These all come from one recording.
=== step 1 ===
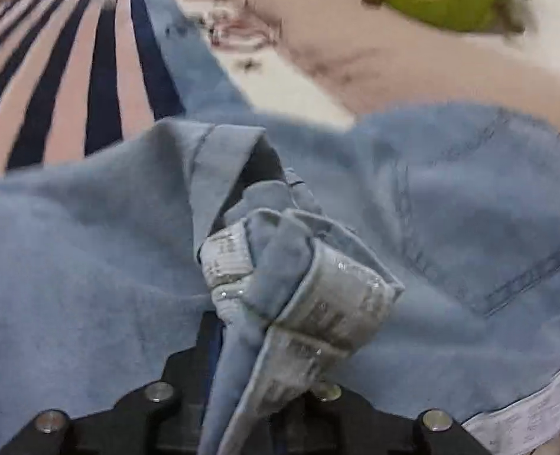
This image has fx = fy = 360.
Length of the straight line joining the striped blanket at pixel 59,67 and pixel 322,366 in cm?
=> 46.5 cm
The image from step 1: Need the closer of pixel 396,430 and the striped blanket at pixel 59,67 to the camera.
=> pixel 396,430
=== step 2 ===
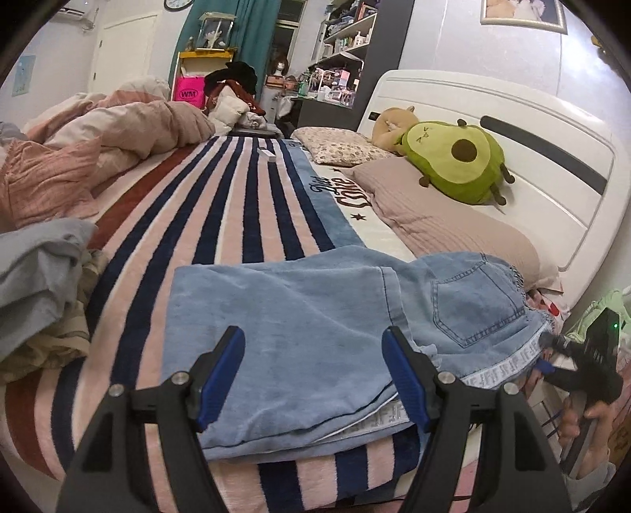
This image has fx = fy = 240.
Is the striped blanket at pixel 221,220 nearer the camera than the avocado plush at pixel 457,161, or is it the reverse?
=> the striped blanket
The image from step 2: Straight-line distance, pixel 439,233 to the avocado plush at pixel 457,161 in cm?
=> 33.9 cm
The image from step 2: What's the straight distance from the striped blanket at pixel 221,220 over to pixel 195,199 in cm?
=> 12.5 cm
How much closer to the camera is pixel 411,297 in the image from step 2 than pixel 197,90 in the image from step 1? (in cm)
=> 6.4 cm
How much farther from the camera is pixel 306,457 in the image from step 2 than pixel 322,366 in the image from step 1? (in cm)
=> 7.4 cm
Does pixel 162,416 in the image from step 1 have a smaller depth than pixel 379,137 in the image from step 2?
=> yes
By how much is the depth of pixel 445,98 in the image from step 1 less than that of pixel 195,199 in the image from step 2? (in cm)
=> 19.1 cm
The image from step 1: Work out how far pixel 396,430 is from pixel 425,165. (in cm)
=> 18.1 cm
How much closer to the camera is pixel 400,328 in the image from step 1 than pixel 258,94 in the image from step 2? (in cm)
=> 209.0 cm
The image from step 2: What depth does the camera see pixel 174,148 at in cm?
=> 79.9 cm
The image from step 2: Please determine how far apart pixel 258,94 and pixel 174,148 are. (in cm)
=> 208.8 cm
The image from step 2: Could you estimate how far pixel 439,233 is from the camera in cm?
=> 43.1 cm
